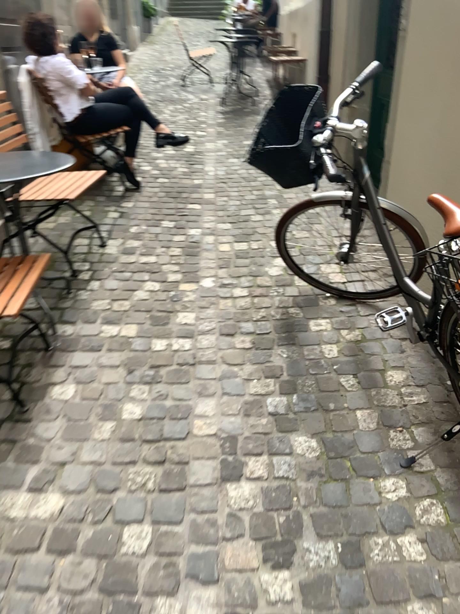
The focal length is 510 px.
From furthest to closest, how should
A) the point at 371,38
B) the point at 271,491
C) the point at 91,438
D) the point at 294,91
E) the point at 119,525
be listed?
the point at 371,38, the point at 294,91, the point at 91,438, the point at 271,491, the point at 119,525

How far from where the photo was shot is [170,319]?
255cm

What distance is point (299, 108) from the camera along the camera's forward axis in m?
2.09

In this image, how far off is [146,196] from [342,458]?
2.69 metres

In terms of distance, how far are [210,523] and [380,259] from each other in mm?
1435

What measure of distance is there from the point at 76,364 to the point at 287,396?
92 centimetres

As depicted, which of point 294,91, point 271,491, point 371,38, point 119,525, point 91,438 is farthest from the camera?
point 371,38

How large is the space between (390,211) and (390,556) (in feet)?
4.32

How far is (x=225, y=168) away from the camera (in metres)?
4.47

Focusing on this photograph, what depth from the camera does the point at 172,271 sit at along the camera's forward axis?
2.95m

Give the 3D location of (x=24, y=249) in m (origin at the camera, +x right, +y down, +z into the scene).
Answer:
(-0.86, -0.21, 2.15)

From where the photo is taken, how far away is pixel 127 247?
318cm

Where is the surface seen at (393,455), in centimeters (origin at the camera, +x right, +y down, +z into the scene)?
(57, 54, 179)

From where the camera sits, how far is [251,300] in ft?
8.83

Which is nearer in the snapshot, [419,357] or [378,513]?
[378,513]

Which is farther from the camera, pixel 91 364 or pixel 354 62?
pixel 354 62

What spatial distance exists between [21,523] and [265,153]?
1525 millimetres

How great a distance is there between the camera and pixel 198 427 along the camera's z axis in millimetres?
1954

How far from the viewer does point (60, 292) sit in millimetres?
2709

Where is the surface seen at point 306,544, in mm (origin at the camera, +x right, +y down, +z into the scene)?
(233, 731, 1539)

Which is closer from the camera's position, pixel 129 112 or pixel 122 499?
pixel 122 499

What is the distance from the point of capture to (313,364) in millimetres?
2236

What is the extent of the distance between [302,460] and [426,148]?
1564mm
